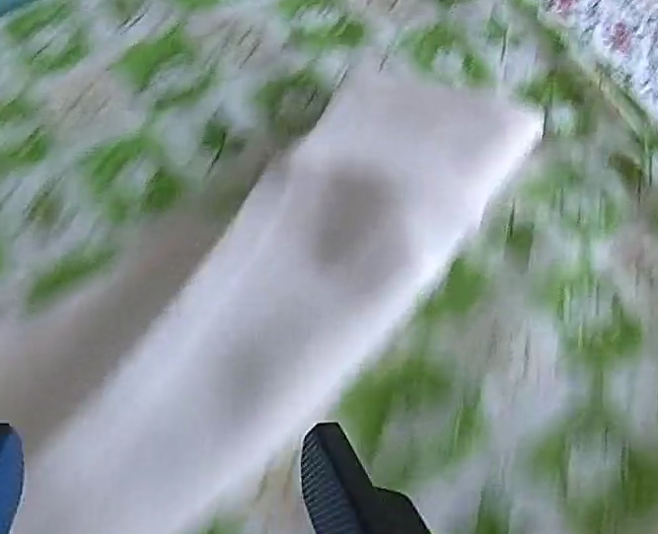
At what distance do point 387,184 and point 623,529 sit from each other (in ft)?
0.471

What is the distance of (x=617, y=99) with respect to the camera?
0.956ft

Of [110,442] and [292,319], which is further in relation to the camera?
[292,319]

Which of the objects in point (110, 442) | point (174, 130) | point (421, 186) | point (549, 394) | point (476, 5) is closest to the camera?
point (110, 442)

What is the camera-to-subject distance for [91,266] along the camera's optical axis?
22.3 cm

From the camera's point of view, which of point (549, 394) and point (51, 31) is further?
point (51, 31)

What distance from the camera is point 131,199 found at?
23.9 cm

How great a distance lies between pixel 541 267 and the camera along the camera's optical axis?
0.228m

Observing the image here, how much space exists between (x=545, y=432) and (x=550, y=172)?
123 mm

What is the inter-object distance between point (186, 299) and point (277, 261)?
3.3 cm

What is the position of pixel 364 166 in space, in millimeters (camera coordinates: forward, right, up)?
(226, 14, 37)

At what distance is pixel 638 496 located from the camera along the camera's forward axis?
166 millimetres

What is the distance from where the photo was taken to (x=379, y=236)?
0.210 m

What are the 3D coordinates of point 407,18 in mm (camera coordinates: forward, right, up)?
(301, 47, 129)

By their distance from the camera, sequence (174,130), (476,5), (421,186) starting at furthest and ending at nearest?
(476,5), (174,130), (421,186)

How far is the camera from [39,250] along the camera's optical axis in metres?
0.225

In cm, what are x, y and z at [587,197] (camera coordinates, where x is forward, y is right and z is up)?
(25.0, 11.6, 3.0)

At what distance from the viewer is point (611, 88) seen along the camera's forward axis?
296 mm

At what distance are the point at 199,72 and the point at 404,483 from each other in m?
0.202

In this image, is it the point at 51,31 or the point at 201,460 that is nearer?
the point at 201,460

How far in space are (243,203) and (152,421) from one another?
10.1 centimetres

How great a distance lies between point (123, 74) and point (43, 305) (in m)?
0.122

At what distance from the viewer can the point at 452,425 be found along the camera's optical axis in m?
0.188
